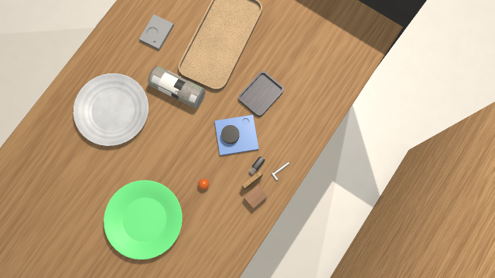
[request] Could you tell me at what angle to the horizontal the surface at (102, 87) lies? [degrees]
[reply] 23 degrees
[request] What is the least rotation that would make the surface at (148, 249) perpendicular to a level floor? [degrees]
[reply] 63 degrees
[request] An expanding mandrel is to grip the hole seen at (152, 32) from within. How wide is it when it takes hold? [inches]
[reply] 1.1 in
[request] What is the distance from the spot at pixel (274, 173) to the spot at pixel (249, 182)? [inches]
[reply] 2.9 in
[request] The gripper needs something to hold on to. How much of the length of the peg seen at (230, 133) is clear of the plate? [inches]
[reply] 0.7 in
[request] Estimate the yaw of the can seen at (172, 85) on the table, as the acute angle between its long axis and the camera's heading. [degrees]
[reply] 61 degrees
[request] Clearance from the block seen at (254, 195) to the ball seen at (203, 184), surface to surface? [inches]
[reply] 3.4 in
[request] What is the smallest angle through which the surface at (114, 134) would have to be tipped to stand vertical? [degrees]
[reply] 68 degrees
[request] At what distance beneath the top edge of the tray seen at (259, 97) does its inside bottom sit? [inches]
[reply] 0.3 in
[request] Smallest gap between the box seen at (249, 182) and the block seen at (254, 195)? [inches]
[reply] 0.5 in
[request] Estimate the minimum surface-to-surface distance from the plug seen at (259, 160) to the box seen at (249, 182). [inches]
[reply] 0.2 in
